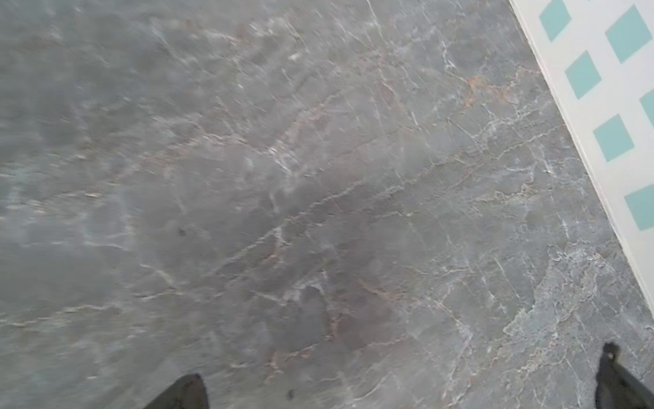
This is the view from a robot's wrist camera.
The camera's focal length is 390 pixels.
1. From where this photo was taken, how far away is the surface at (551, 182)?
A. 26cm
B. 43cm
A. 26cm
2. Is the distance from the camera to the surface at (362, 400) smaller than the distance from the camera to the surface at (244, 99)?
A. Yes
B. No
A. Yes
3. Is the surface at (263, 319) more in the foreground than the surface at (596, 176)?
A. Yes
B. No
A. Yes
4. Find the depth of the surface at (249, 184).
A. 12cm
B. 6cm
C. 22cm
C. 22cm
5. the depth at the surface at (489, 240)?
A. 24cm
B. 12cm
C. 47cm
A. 24cm
